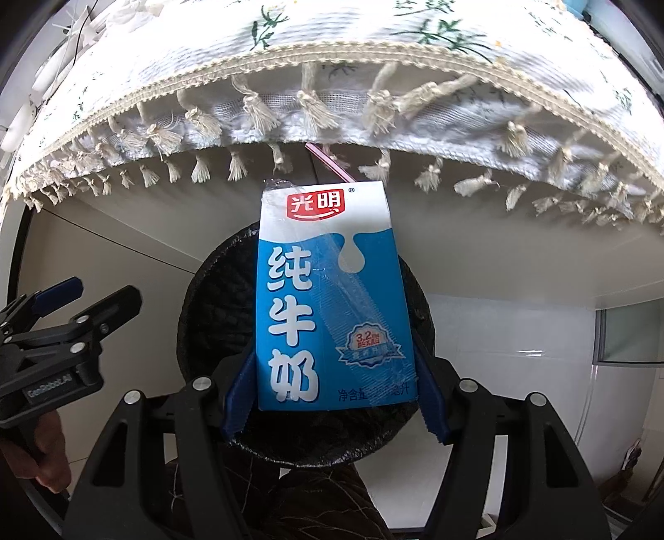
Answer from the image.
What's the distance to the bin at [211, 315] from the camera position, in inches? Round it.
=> 11
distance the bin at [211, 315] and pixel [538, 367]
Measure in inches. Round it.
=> 45
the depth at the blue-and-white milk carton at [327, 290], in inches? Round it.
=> 4
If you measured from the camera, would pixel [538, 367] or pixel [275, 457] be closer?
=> pixel [275, 457]
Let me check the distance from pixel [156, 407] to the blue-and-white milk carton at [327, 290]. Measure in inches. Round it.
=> 3
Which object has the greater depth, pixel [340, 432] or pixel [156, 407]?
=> pixel [340, 432]
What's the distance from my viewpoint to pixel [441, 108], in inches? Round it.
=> 3
